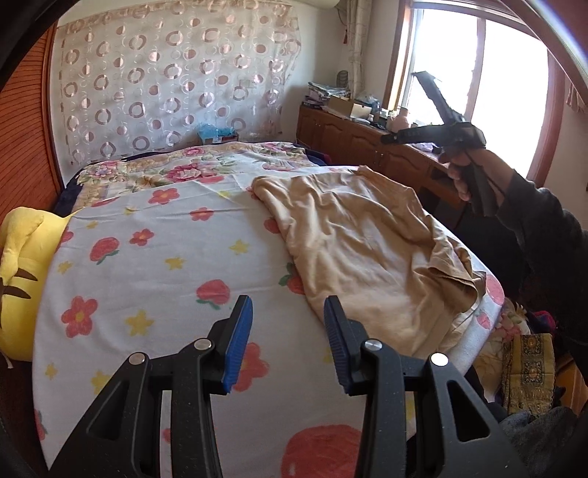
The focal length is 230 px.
<question>How far is pixel x=227, y=110 from pixel x=461, y=139 (inches)? Roughly is fine.</question>
<answer>79</answer>
<question>Checking: how far is pixel x=373, y=230 from my camera right now (inches)? Roughly is fine.</question>
<answer>12</answer>
<question>Distance from camera to pixel x=210, y=236: does it exceed 20 inches?</question>
<answer>No.</answer>
<question>Who's closer to the camera, pixel x=461, y=139 or pixel x=434, y=357?</question>
<answer>pixel x=434, y=357</answer>
<question>Given pixel x=152, y=350 and pixel x=377, y=134, return the one closer to the camera.</question>
<answer>pixel x=152, y=350</answer>
